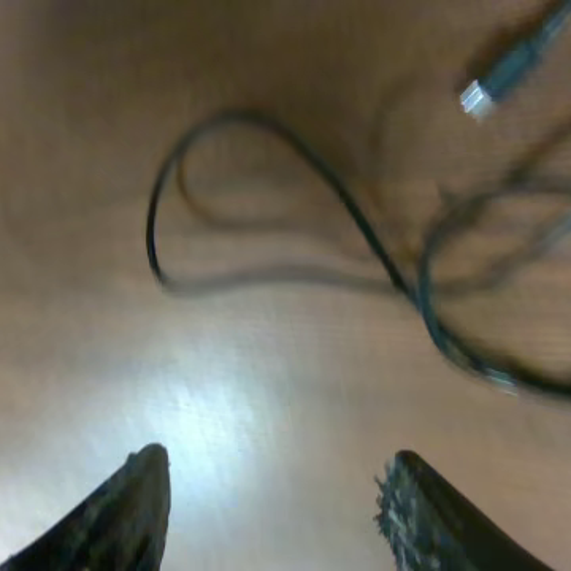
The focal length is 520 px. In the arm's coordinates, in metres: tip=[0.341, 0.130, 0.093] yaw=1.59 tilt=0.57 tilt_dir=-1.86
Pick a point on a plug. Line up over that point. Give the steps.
Plug: pixel (479, 95)
Where the gripper would land: (438, 320)
Offset right in the picture ≈ 0.007 m
Offset up in the picture ≈ 0.073 m
Picture right, in the arm's axes = (cos(yaw), sin(yaw)) = (cos(1.59), sin(1.59)) = (-0.019, 1.000)
Picture up, in the arm's axes = (-sin(yaw), cos(yaw)) = (-1.000, -0.019)
Move = offset right × picture right + offset up × picture up = 0.007 × (-0.019, 1.000) + 0.073 × (-1.000, -0.019) = (-0.073, 0.006) m
Target = tip + move = (0.341, 0.130) + (-0.073, 0.006) = (0.268, 0.136) m
Distance to move = √((-0.073)² + 0.006²) = 0.073 m
Already lined up (within 0.02 m)? 0.073 ≥ 0.02, so no
